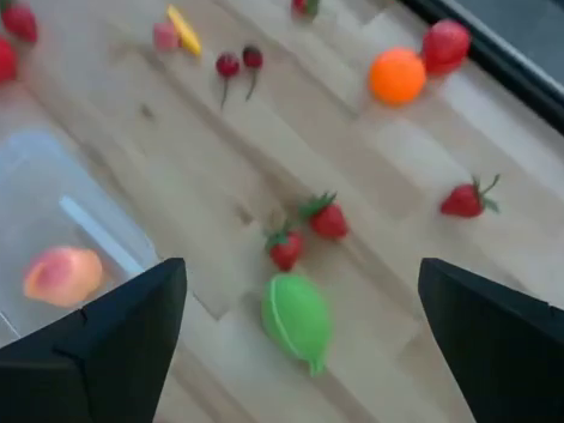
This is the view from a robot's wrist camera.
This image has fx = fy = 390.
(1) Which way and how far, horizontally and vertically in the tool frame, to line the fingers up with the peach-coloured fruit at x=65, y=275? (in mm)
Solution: 181 mm left, 104 mm down.
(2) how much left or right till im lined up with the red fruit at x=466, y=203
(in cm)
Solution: 15.4 cm right.
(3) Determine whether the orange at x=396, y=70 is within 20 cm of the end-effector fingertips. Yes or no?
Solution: No.
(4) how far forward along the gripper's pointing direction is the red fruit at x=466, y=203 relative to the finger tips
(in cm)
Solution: 22.4 cm.
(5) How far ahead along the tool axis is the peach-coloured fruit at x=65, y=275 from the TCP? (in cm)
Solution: 17.7 cm.
